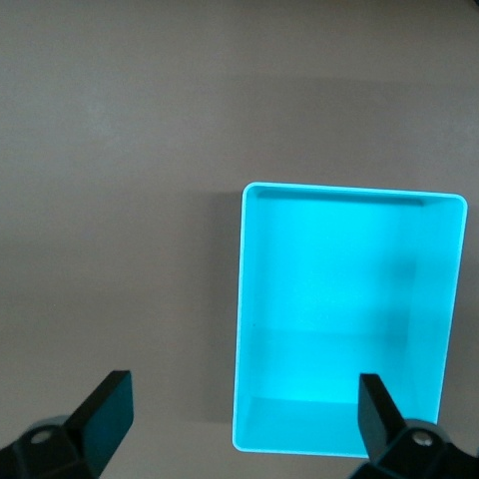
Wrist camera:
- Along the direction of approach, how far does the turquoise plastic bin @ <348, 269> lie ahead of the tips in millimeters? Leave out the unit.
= 357
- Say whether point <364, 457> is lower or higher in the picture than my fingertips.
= lower
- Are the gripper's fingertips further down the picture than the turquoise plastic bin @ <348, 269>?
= yes
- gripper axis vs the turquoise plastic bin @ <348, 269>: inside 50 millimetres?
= no
